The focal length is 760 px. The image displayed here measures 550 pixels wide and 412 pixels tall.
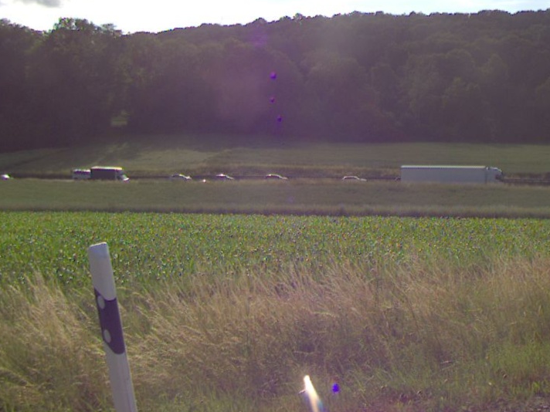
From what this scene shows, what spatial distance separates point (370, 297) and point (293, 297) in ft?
2.69

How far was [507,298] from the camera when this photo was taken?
7869 millimetres

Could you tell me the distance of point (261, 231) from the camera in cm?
2987

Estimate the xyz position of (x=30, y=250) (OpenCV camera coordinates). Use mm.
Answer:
(-6219, 1057, 19597)

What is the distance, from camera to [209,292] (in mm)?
8256

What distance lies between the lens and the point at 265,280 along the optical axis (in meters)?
11.6

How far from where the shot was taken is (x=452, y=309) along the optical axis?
7.21 m

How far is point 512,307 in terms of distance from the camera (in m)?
7.87

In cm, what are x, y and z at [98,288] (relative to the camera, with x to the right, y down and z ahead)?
(-274, 123, 1198)

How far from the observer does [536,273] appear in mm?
7565

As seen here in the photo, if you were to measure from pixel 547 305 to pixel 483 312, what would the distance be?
62 cm

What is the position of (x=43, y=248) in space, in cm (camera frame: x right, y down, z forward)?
(-637, 109, 2121)

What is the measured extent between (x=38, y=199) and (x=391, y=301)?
59759mm

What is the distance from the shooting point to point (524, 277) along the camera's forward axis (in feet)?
29.1

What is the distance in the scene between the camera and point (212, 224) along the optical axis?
3519 cm
